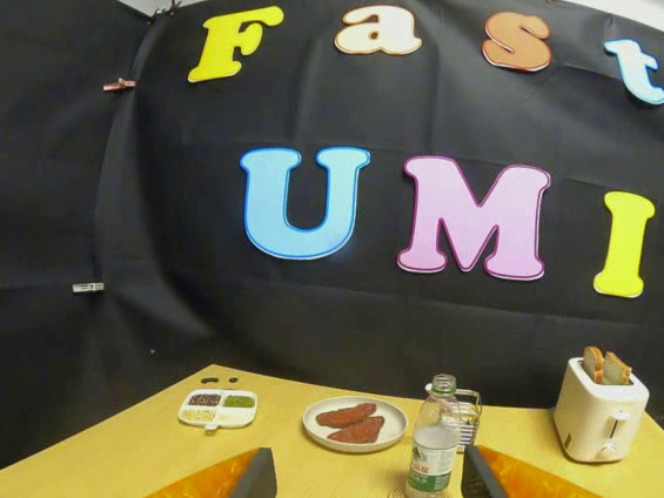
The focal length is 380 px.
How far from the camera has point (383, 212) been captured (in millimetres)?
846

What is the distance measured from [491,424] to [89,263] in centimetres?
115.3

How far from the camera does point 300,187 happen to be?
35.05 inches

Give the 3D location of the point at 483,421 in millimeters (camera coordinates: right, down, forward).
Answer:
(288, 376, 627)

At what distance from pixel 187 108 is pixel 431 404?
103.9 centimetres

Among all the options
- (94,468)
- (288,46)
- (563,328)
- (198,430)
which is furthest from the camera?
(288,46)

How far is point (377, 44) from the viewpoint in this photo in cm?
87.2

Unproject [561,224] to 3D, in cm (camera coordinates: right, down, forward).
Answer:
(52.1, -8.0, 77.4)

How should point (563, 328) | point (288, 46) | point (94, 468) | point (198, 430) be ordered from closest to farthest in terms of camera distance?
point (94, 468), point (198, 430), point (563, 328), point (288, 46)

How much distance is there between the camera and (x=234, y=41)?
3.166 ft

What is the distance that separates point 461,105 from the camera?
82.7cm

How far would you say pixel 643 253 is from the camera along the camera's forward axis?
73.6cm

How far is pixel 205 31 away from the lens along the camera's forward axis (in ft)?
3.26

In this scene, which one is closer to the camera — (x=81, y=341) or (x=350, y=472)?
(x=350, y=472)

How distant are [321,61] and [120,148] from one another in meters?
0.65

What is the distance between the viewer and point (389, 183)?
33.37 inches

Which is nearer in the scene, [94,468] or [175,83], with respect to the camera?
[94,468]

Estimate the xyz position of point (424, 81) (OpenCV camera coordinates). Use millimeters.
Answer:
(210, -480, 846)

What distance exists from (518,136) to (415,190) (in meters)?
0.30

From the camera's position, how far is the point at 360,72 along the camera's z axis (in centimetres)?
88.0

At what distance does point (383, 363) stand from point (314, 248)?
1.118ft

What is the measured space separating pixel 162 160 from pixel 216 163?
191mm

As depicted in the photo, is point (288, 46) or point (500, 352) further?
point (288, 46)
